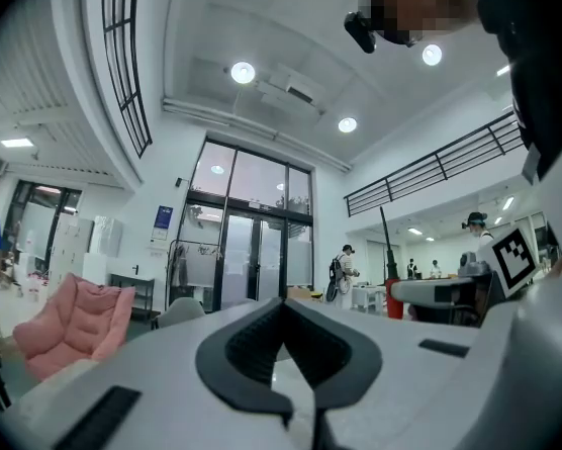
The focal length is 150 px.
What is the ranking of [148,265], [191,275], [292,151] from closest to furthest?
[148,265] → [191,275] → [292,151]

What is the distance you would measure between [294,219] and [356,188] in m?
2.51

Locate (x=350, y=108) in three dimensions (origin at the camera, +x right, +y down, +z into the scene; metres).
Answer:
(2.077, -3.524, 3.725)

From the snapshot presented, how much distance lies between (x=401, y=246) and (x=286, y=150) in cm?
649.7

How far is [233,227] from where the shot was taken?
353.0 cm

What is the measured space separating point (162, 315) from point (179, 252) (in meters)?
2.00

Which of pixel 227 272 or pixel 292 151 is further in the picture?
pixel 292 151

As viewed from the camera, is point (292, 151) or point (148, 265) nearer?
point (148, 265)

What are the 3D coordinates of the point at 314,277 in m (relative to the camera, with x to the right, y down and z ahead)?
(0.969, 1.512, 4.187)

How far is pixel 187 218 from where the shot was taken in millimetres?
3050

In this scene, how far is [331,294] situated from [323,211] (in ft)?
8.60

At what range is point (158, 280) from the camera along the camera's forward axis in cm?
230.5

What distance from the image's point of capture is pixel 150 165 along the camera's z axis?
2.58 m

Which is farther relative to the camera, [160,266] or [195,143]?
[195,143]

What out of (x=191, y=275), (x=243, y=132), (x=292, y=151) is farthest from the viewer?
(x=292, y=151)

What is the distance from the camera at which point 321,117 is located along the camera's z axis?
163.77 inches

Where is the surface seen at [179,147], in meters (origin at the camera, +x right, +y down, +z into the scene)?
(-2.372, -1.823, 2.972)

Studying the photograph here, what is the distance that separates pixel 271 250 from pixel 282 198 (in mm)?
1532

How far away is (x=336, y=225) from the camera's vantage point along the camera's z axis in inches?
186.96

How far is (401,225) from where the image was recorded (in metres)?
3.86

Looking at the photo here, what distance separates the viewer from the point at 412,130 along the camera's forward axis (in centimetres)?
313.9

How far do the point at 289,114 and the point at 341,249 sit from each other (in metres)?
4.46

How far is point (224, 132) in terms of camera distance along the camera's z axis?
3.59 m
